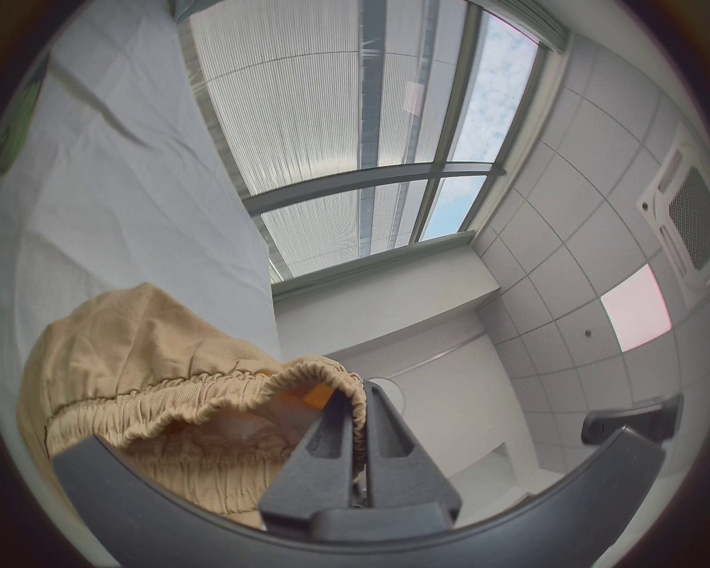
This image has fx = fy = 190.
what depth is the spot at 456,438 at
Give it in meters.
2.07 m.
the depth at the spot at 477,320 in meters?
2.78 m.
For this image, determine the depth of the spot at 490,382. Give it in meters.
2.37 m.
If I'm looking through this camera, how far away is the spot at 488,361 in meters?
2.51 m.
Is the gap between the camera and the spot at 469,233 smaller than 5.7 m?
Yes.
Which sits closer to the camera, the spot at 496,396 or the spot at 325,340, in this frame?
The spot at 325,340.
I'd like to know the distance between the spot at 477,320 and the spot at 488,361. Give it in meters.
0.68 m.
